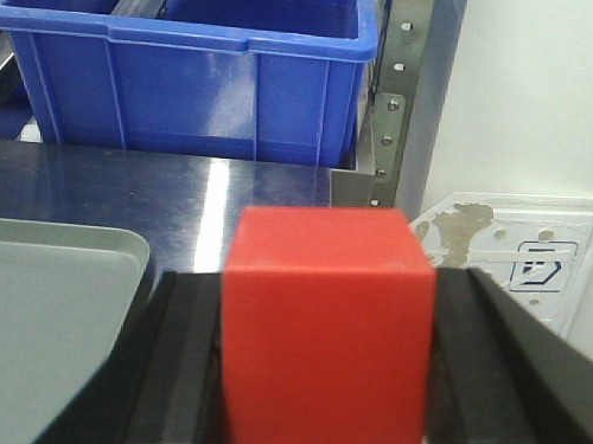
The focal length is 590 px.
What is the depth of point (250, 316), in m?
0.087
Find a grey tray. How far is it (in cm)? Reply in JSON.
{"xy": [37, 294], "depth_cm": 41.2}
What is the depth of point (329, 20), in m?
0.919
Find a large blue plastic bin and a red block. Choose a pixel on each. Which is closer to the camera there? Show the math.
Large blue plastic bin: pixel (247, 72), depth ≈ 54.6 cm
Red block: pixel (329, 289), depth ≈ 8.5 cm
Comparison: 8.5 < 54.6
Answer: red block
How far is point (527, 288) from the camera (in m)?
0.972
